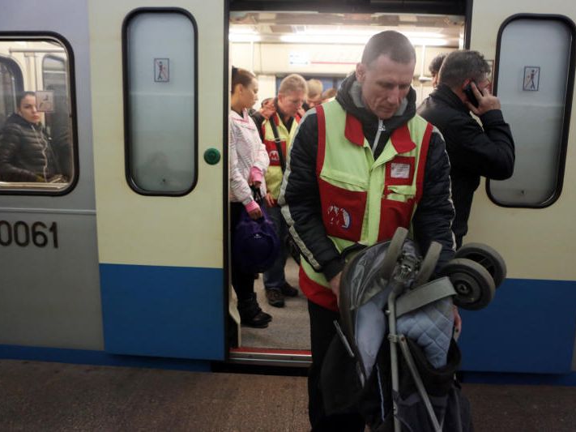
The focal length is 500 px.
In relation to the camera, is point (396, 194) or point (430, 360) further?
point (396, 194)

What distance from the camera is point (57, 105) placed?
9.64 feet

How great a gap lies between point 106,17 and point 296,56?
5.29 meters

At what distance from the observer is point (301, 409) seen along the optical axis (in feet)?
9.17

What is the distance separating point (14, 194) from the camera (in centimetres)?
301

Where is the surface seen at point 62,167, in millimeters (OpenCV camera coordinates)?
(-1350, -291, 3007)

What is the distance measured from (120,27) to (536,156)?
2.40 m

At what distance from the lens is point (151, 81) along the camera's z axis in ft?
9.26

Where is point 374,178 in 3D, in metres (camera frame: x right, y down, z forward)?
(0.31, -0.13, 1.78)

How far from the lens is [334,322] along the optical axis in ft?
5.97

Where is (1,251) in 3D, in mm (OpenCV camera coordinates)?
(-1765, 219, 3087)

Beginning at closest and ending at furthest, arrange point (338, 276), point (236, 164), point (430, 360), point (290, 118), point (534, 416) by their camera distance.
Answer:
1. point (430, 360)
2. point (338, 276)
3. point (534, 416)
4. point (236, 164)
5. point (290, 118)

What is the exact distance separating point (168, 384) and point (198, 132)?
151 cm

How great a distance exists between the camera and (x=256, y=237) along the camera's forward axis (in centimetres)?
331

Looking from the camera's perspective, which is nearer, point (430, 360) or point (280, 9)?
point (430, 360)

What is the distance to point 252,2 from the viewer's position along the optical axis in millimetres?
2799

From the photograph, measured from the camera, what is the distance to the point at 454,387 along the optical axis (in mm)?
1604

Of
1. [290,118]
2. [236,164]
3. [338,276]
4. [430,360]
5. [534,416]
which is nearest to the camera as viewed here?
[430,360]

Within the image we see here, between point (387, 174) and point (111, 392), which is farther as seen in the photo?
point (111, 392)

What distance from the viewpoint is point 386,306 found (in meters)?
1.64

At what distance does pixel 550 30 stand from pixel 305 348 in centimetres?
239

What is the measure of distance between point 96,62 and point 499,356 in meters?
2.85

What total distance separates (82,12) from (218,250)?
1.53 meters
